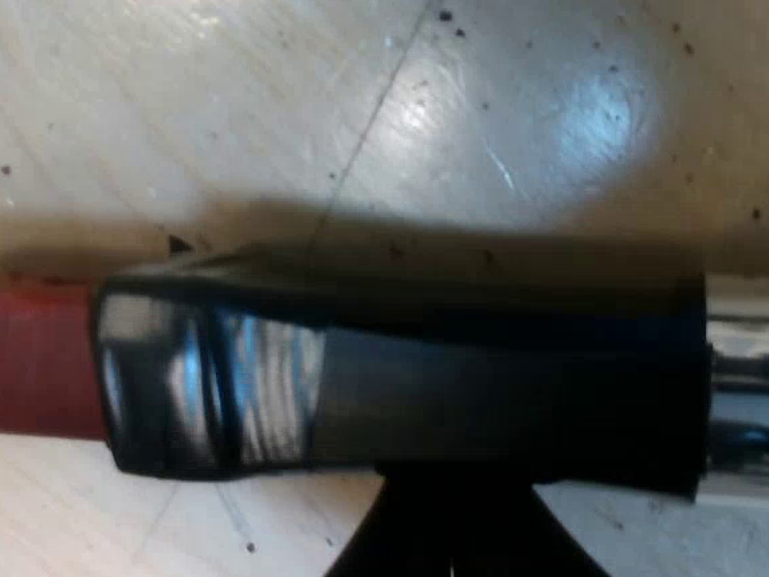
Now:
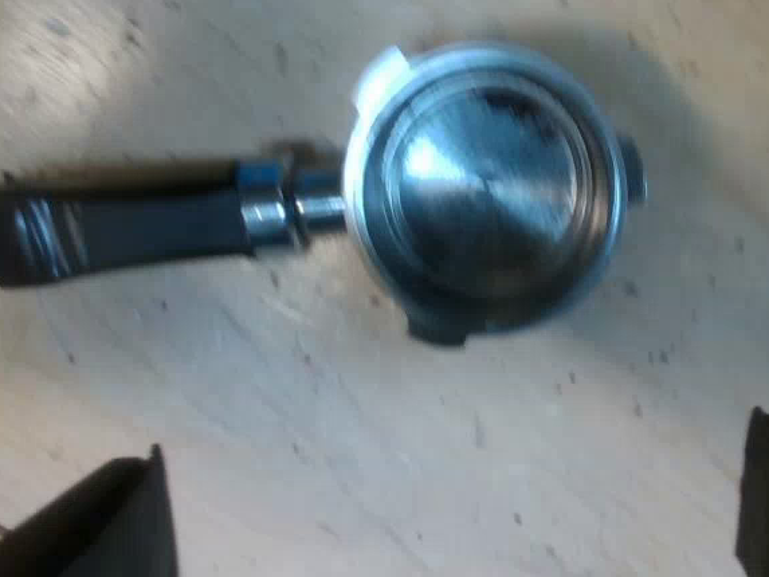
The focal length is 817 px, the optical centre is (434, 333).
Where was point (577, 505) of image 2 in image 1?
out of view
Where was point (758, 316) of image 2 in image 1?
out of view
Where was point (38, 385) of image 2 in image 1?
[189, 572]
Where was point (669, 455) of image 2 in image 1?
out of view
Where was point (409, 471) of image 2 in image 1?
out of view
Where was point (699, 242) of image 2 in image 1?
out of view
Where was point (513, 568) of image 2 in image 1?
out of view
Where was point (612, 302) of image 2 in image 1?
out of view
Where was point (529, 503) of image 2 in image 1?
out of view
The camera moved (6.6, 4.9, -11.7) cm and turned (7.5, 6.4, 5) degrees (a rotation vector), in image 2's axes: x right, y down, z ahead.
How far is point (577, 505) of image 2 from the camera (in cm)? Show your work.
Match in image 1: out of view, so can't triangulate
Estimated depth ≈ 23.3 cm
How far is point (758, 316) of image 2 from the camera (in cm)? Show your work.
Match in image 1: out of view, so can't triangulate
Estimated depth ≈ 21.0 cm
